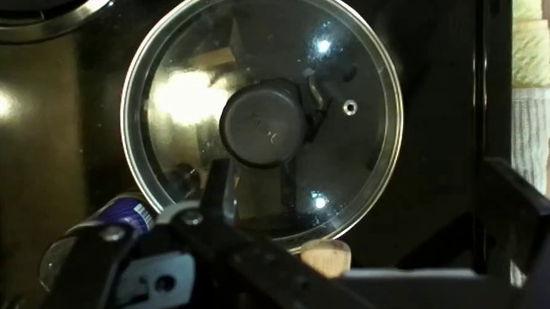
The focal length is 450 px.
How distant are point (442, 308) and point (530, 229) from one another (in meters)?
0.058

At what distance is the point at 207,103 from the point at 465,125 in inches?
8.16

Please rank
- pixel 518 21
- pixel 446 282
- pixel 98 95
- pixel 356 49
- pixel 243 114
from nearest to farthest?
pixel 446 282
pixel 243 114
pixel 356 49
pixel 98 95
pixel 518 21

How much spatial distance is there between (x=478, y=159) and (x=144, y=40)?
0.277 m

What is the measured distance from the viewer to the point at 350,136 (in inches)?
13.92

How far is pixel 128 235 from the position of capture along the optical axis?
10.9 centimetres

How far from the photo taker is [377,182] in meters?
0.346

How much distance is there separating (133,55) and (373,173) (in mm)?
211

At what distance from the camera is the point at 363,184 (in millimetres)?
360

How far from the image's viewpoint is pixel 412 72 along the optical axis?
35.6 centimetres

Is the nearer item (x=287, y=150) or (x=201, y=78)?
(x=287, y=150)

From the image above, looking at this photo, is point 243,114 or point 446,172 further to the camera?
point 446,172

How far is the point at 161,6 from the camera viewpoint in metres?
0.348

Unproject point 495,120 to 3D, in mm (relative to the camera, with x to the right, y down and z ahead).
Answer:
(175, -27, 357)

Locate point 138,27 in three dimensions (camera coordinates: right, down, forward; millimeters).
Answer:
(-108, -101, 351)

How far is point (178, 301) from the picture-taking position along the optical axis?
11.8 cm

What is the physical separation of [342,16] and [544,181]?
0.872ft

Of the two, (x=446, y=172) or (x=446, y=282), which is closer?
(x=446, y=282)

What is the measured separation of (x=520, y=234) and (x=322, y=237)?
0.220m

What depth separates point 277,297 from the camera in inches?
3.27

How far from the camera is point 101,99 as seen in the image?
360 millimetres

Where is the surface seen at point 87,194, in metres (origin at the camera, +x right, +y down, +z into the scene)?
(-0.154, 0.033, 0.371)

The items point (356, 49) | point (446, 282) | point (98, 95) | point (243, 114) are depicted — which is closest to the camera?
point (446, 282)
